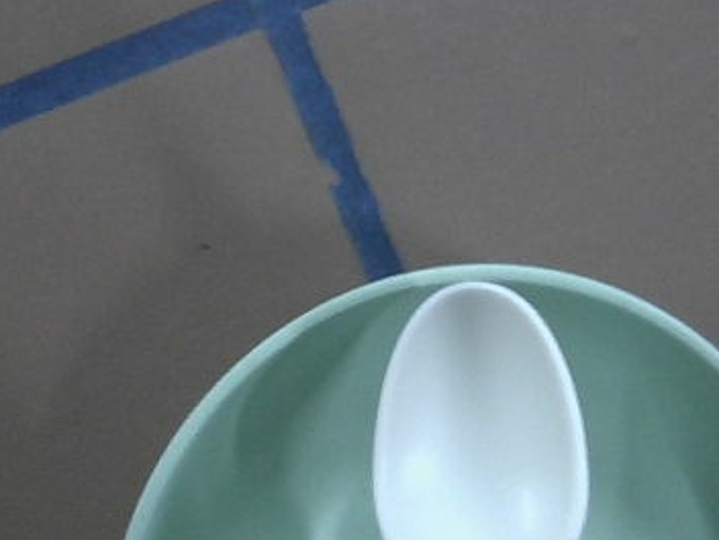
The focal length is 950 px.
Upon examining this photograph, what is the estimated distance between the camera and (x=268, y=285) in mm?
227

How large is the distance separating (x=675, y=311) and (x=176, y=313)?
0.120m

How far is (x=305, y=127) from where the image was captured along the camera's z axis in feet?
0.751

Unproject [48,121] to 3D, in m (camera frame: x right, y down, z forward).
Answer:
(-0.073, -0.035, 0.227)

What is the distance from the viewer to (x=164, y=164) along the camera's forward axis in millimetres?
227

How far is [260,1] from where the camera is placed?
230mm

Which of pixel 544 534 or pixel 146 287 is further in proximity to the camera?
pixel 146 287

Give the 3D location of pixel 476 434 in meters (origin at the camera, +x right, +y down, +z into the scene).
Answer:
(0.019, 0.026, 0.152)

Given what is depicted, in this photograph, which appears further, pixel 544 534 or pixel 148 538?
pixel 148 538

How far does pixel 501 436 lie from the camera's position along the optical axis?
15.1cm

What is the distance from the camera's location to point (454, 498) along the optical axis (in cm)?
14.9

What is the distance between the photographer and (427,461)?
151 mm

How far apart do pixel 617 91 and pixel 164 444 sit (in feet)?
0.455

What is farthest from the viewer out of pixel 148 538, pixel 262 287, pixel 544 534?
pixel 262 287

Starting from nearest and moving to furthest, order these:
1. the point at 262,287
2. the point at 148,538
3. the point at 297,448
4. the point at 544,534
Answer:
the point at 544,534 → the point at 148,538 → the point at 297,448 → the point at 262,287

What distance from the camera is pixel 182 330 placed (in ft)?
0.739

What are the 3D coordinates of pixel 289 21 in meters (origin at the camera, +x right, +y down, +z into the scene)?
(-0.017, -0.060, 0.230)

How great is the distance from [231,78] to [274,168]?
24mm

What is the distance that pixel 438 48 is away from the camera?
0.759 ft

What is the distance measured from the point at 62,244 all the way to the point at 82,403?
0.037 metres

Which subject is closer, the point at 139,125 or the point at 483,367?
the point at 483,367

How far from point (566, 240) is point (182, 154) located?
0.094 meters

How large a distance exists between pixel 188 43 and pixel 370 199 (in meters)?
0.057
